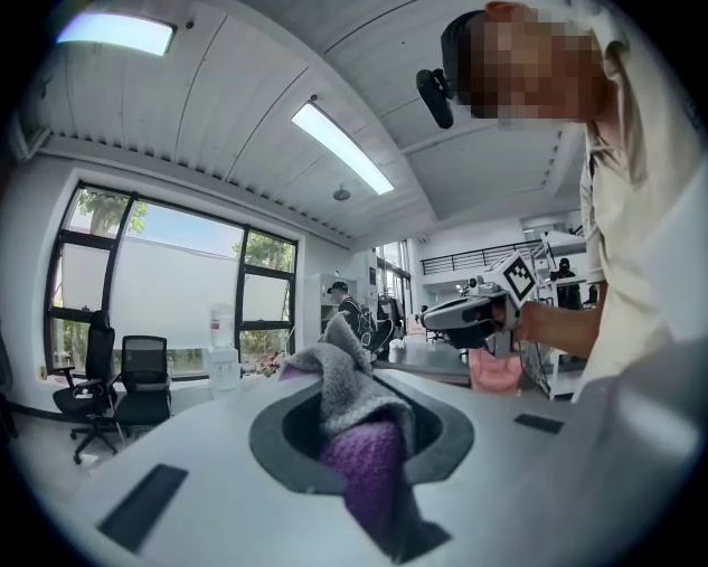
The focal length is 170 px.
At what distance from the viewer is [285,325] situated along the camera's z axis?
8.751ft

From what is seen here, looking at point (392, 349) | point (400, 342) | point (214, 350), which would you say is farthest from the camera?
point (400, 342)

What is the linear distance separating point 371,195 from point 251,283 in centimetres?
222.9

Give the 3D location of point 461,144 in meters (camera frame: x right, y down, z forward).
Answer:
(1.154, -1.502, 1.329)

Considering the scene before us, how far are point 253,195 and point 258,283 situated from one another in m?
1.324

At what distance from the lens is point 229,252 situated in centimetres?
213.7

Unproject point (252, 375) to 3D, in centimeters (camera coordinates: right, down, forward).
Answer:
(-138.4, 124.6, 191.8)

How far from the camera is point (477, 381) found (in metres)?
1.498

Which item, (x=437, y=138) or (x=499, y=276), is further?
(x=437, y=138)

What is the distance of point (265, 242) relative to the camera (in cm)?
259.5

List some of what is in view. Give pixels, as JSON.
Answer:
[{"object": "cloth", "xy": [360, 438]}]

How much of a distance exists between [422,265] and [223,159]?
8.056m

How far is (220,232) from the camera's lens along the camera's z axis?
2.047 m

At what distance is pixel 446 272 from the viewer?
7.086 meters

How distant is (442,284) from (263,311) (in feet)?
24.440

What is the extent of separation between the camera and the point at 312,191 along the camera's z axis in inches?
86.18

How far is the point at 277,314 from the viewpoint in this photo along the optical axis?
103.25 inches

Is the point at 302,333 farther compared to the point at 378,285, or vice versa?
the point at 378,285
